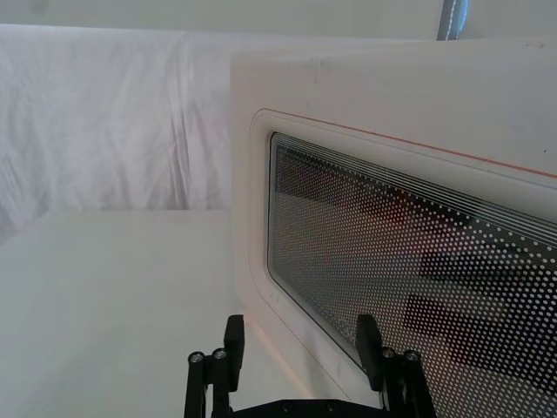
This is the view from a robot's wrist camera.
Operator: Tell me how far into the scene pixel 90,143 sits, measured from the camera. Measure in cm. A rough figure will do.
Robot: Approx. 62 centimetres.
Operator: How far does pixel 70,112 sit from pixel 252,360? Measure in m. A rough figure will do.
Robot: Approx. 0.54 metres.
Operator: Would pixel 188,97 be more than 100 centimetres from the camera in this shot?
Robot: No.
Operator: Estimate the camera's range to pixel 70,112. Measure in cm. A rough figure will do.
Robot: Approx. 60 centimetres.
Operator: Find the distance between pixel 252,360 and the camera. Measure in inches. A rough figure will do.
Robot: Approx. 12 inches.
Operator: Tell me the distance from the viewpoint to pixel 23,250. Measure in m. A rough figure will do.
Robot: Approx. 0.48 metres.
